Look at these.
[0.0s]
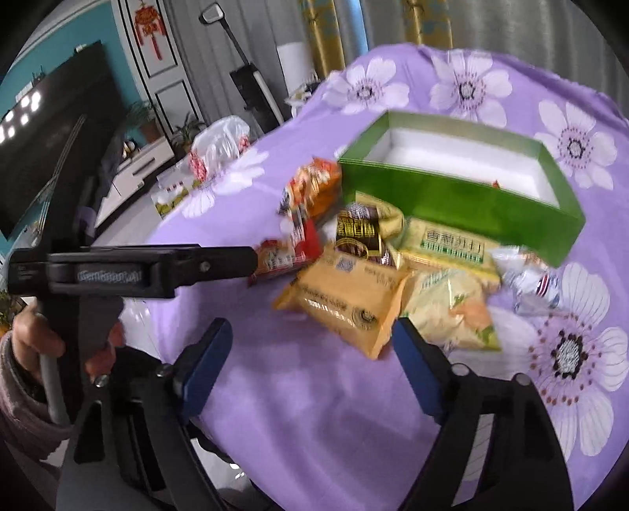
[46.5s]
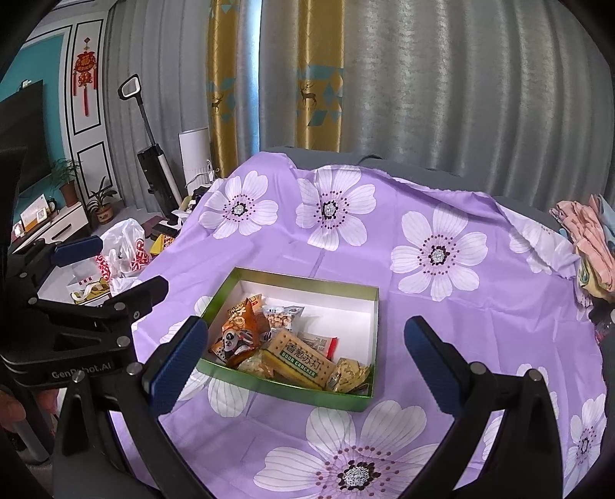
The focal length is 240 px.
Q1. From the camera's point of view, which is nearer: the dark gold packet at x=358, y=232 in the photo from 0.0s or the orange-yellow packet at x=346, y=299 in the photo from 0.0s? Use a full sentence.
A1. Of the dark gold packet at x=358, y=232 in the photo from 0.0s and the orange-yellow packet at x=346, y=299 in the photo from 0.0s, nearest the camera position is the orange-yellow packet.

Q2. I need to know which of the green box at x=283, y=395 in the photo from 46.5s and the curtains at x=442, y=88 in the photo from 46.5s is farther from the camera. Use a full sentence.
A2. Depth comparison of the green box at x=283, y=395 in the photo from 46.5s and the curtains at x=442, y=88 in the photo from 46.5s: the farther is the curtains.

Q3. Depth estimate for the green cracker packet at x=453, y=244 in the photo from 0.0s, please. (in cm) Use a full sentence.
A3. The range from the camera to the green cracker packet at x=453, y=244 in the photo from 0.0s is 19.8 cm.

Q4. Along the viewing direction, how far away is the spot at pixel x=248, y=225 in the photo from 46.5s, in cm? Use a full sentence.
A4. The camera is separated from the spot at pixel x=248, y=225 in the photo from 46.5s by 67.8 cm.

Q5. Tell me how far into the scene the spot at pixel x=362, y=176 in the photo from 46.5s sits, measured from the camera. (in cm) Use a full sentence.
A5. Along the camera's viewing axis, the spot at pixel x=362, y=176 in the photo from 46.5s is 56.2 cm out.

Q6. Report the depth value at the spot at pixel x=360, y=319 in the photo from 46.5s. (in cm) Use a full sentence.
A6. Along the camera's viewing axis, the spot at pixel x=360, y=319 in the photo from 46.5s is 41.6 cm out.

